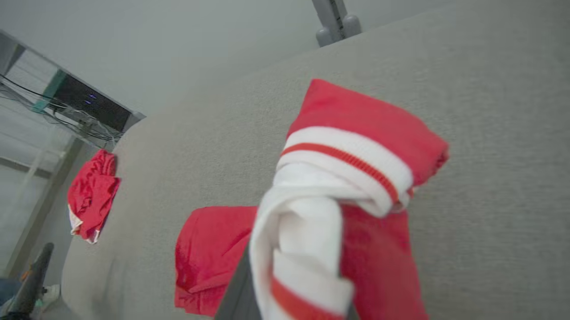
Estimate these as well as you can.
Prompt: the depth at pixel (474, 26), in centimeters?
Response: Around 23.5 cm

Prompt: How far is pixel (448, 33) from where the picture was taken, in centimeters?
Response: Around 24.5 cm

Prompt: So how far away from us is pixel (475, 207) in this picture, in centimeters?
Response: Around 16.0 cm

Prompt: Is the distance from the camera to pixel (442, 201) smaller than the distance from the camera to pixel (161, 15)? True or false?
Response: True

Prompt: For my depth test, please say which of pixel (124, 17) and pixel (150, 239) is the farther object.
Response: Pixel (124, 17)

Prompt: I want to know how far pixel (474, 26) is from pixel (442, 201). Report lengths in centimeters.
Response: Around 21.2 cm

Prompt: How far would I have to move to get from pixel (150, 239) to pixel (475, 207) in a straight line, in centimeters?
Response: Around 39.2 cm

